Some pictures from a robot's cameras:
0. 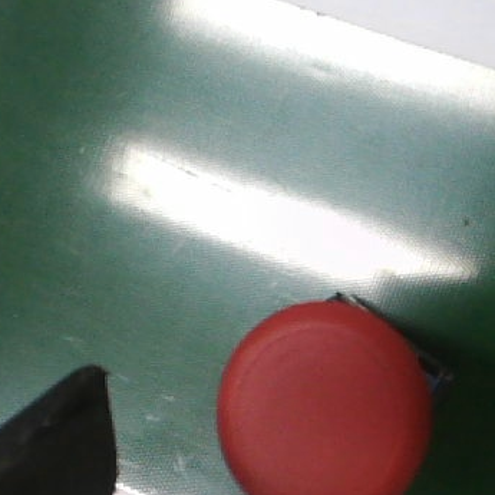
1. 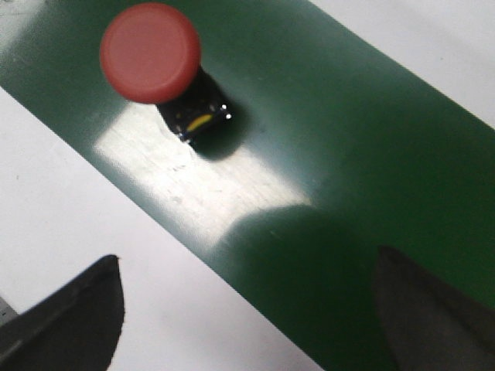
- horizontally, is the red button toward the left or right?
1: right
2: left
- 2
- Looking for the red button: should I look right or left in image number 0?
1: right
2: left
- 1
